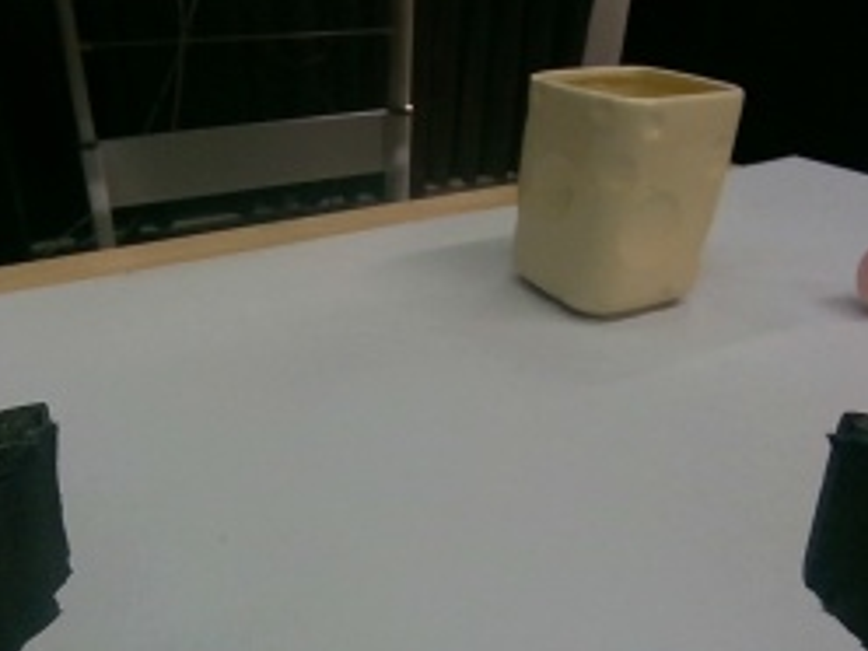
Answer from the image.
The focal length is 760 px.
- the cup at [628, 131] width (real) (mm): 100
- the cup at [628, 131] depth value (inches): 14
